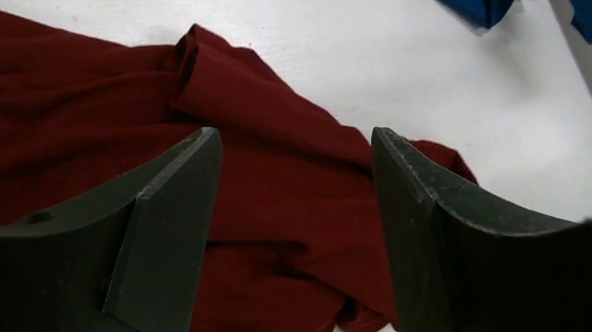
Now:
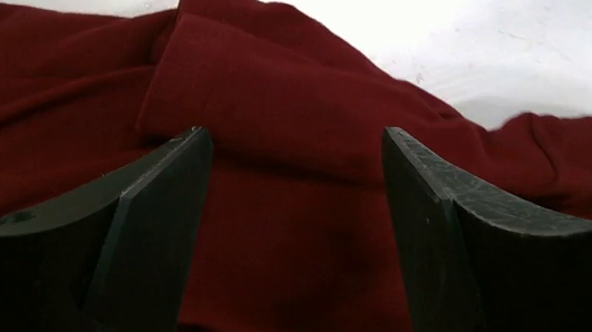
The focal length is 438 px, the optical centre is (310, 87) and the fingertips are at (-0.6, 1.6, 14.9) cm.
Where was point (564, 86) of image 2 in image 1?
[408, 124]
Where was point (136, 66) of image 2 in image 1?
[158, 71]
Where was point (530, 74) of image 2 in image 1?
[388, 116]
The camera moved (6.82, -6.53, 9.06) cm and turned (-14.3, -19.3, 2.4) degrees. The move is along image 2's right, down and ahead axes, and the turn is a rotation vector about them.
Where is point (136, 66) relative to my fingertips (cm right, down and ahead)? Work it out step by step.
Same point in image 1: (158, 71)
Lens distortion: small
With the camera's turn undone = (158, 71) rotated by (14.3, 19.3, -2.4) degrees = (306, -35)
Parallax in x = 306 - 136 = 170 px
Pixels from centre = 306 - 310 = -4 px
Depth = (focal length * move right - pixels from centre * move ahead) / parallax = (438 * 6.82 - (-4) * 9.06) / 170 = (2987.16 - (-36.24)) / 170 = 3023.4 / 170 = 17.8 cm
Right of the camera = (x - centre x) * depth / focal length = (136 - 310) * 17.8 / 438 = -7.1 cm
Down from the camera = (y - centre y) * depth / focal length = (66 - 87) * 17.8 / 438 = -0.9 cm
Offset = (right, down, depth) - fingertips = (-7.1, -0.9, 17.8) - (-0.6, 1.6, 14.9) = (-6.5, -2.5, 2.9) cm
Is that point where the fingertips would close? no
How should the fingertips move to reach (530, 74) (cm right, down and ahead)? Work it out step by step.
Same point in image 1: (388, 116)
Lens distortion: small
With the camera's turn undone = (388, 116) rotated by (14.3, 19.3, -2.4) degrees = (559, -6)
Parallax in y = -6 - 74 = -80 px
Pixels from centre = -6 - 87 = -93 px
Depth = (focal length * move down - pixels from centre * move ahead) / parallax = (438 * (-6.53) - (-93) * 9.06) / (-80) = (-2860.14 - (-842.58)) / (-80) = -2017.56 / (-80) = 25.2 cm
Right of the camera = (x - centre x) * depth / focal length = (530 - 310) * 25.2 / 438 = 12.7 cm
Down from the camera = (y - centre y) * depth / focal length = (74 - 87) * 25.2 / 438 = -0.7 cm
Offset = (right, down, depth) - fingertips = (12.7, -0.7, 25.2) - (-0.6, 1.6, 14.9) = (13.3, -2.3, 10.3) cm
Is that point where the fingertips would close? no
